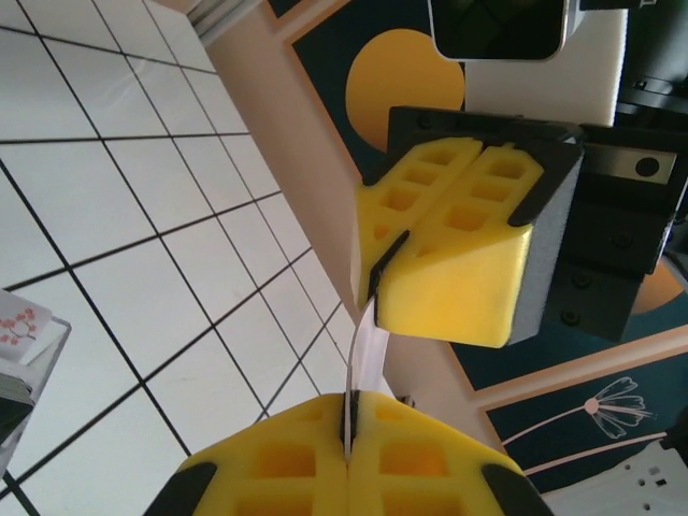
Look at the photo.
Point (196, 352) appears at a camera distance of 15.0in.
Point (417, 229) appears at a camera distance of 4.2in.
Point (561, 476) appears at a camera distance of 28.6in.
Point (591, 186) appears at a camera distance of 5.6in.
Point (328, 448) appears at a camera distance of 2.7in.
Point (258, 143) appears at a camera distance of 28.3in.
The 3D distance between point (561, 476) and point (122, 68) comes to 35.0in.
